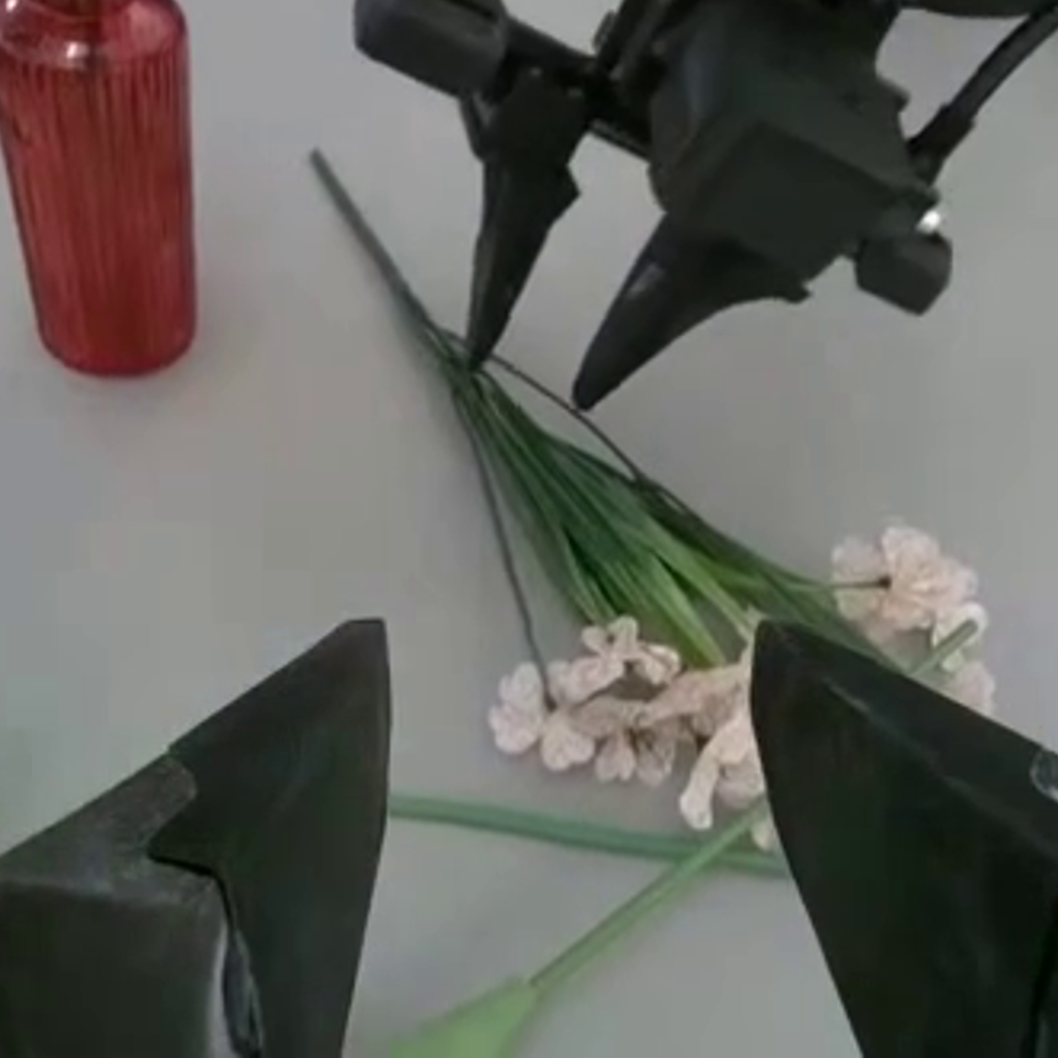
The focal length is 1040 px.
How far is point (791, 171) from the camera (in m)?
0.221
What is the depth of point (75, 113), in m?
0.258
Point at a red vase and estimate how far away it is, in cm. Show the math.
Position in the image: (78, 23)
Edges: (1, 144), (186, 135)
Apparent size = sqrt((186 - 1)**2 + (144 - 135)**2) = 185 px
Actual size ~ 4.8 cm
Depth = focal length * actual size / apparent size = 1040 * 4.8 / 185 = 27.0 cm
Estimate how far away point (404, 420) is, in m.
0.352
